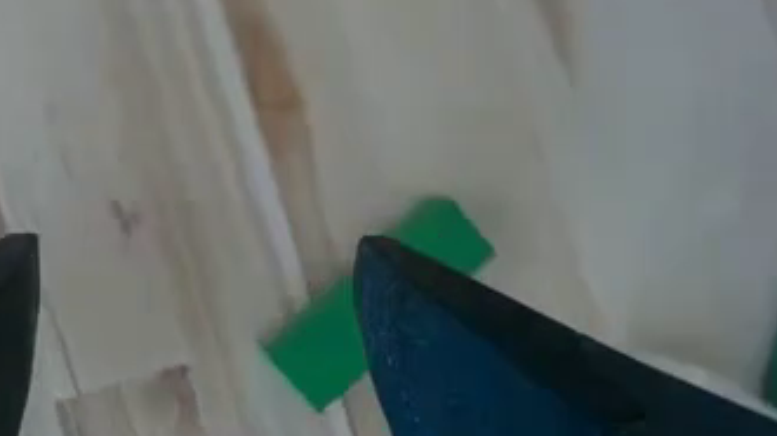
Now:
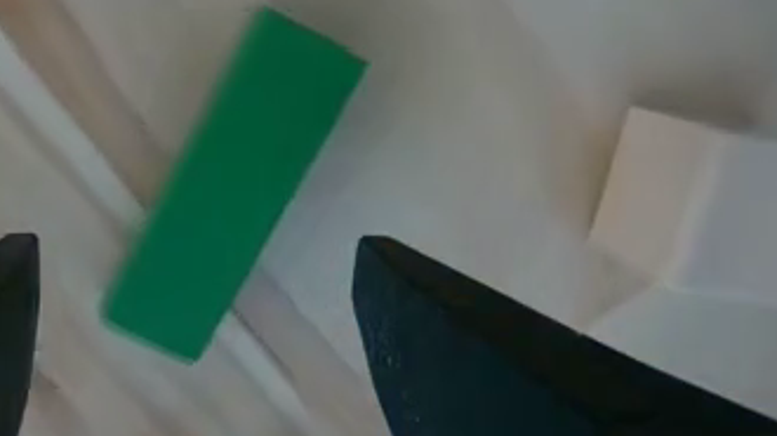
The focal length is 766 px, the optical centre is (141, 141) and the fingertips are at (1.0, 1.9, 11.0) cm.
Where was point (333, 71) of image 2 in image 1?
[473, 248]
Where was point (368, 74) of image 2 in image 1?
[495, 260]
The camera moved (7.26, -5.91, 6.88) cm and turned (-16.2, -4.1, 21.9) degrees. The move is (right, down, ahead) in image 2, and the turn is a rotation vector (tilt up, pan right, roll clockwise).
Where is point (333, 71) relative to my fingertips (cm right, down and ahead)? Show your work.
In image 1: (473, 248)
Lens distortion: small
Corrected for the turn = (473, 248) rotated by (16.2, 4.1, -21.9) degrees = (523, -116)
Disparity in x = 523 - 333 = 190 px
Pixels from centre = 523 - 141 = 382 px
Depth = (focal length * move right - pixels from centre * move ahead) / disparity = (766 * 7.26 - 382 * 6.88) / 190 = (5561.16 - 2628.16) / 190 = 2933 / 190 = 15.4 cm
Right of the camera = (x - centre x) * depth / focal length = (333 - 141) * 15.4 / 766 = 3.9 cm
Down from the camera = (y - centre y) * depth / focal length = (71 - 141) * 15.4 / 766 = -1.4 cm
From the fingertips = (right, down, depth) - fingertips = (3.9, -1.4, 15.4) - (1.0, 1.9, 11.0) = (2.9, -3.3, 4.4) cm
If I closed now, would that point be between the fingertips? no
